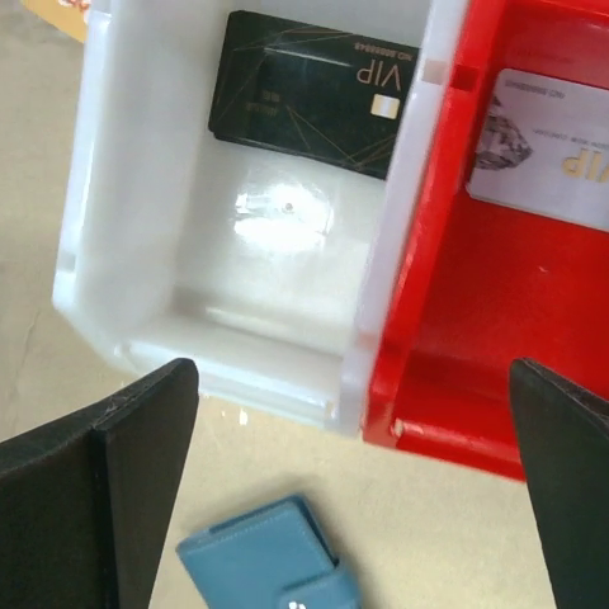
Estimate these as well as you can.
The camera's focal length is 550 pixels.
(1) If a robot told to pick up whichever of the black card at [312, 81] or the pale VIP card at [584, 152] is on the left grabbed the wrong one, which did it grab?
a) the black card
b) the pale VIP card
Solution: b
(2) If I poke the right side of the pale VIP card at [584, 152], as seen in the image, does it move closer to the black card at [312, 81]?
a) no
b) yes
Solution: b
